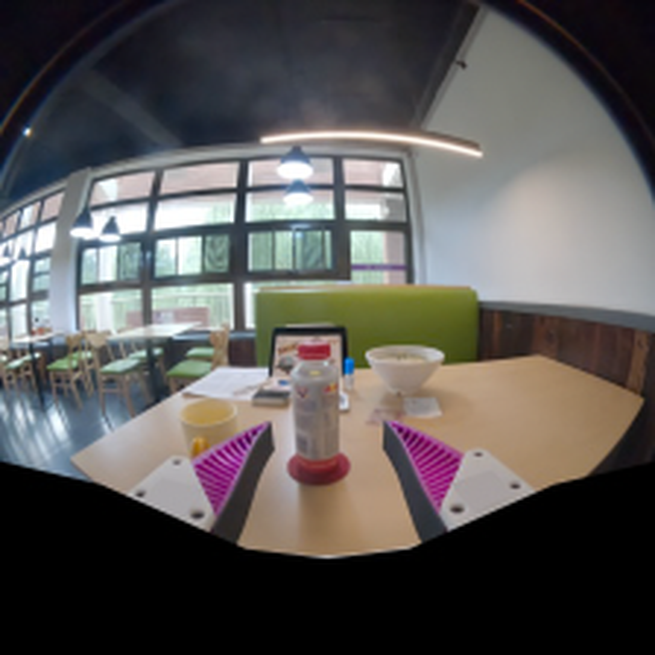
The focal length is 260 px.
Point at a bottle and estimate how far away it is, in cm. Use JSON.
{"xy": [314, 378], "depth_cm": 27.9}
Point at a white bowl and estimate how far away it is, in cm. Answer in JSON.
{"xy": [404, 369], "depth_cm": 50.3}
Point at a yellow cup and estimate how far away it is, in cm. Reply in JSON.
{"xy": [211, 413], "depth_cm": 35.3}
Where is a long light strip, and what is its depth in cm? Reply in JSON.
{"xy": [431, 138], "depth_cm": 92.2}
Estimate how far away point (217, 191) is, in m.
2.690
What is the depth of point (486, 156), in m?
1.200
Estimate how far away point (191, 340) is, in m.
2.679
